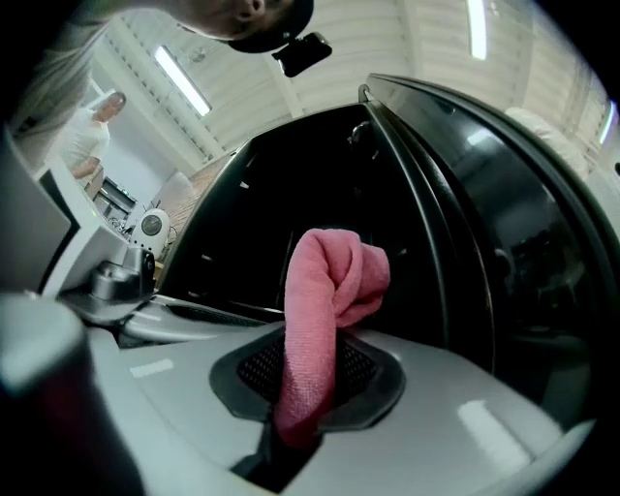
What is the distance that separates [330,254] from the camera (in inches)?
3.86

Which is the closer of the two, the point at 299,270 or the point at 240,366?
the point at 240,366

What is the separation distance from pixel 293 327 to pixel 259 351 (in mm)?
23

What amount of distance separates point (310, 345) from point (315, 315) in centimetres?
1.7

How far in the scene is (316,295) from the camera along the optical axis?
0.277ft

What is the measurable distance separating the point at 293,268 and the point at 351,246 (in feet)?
0.14

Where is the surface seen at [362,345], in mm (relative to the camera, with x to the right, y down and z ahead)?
(28, 51, 68)

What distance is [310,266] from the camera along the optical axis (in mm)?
92

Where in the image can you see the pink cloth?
(329, 277)

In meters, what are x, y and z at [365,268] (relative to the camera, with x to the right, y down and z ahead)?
(0.040, 0.014, 0.103)

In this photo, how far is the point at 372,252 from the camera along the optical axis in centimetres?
10.7

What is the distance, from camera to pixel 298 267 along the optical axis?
0.307ft

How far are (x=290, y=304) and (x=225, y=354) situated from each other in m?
0.05

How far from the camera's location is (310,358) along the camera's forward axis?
0.07 metres

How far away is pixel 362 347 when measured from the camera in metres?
0.07

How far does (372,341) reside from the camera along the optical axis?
6.7 centimetres
